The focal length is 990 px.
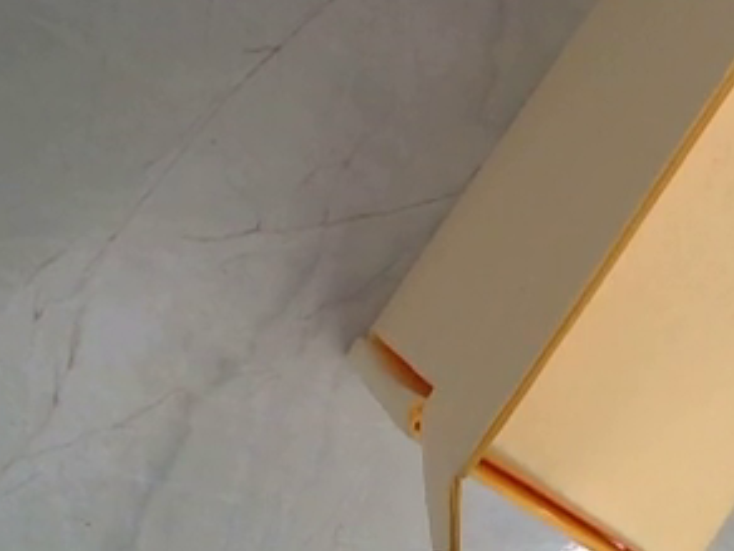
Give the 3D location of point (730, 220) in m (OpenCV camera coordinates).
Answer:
(0.046, -0.007, 0.122)

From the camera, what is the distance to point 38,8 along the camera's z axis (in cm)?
21.2

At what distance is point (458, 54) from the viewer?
0.22 m

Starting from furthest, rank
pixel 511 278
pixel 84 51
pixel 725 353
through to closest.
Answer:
pixel 84 51 > pixel 511 278 > pixel 725 353

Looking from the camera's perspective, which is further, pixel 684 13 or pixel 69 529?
pixel 69 529

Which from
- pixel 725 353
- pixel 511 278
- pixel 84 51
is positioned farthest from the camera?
pixel 84 51

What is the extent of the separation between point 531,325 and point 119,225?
117 mm

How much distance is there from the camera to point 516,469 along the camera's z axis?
12.0 cm

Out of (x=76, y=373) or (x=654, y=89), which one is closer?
(x=654, y=89)

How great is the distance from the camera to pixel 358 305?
0.730 ft

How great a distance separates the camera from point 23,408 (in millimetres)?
216

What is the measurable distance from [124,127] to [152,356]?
0.05 m

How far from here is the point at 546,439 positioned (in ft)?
0.39

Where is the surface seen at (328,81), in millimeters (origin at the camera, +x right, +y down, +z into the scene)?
(-8, -43, 219)

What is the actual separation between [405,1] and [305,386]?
0.09 metres

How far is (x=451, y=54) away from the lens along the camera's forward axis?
0.728 feet

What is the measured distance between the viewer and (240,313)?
0.721ft

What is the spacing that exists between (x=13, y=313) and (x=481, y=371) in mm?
121

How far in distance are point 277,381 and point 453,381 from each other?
8.6 centimetres

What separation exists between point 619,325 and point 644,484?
0.068ft

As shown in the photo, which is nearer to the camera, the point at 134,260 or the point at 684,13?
the point at 684,13

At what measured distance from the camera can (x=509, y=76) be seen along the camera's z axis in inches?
8.80

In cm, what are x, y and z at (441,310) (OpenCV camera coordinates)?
(1.3, 0.6, 17.4)
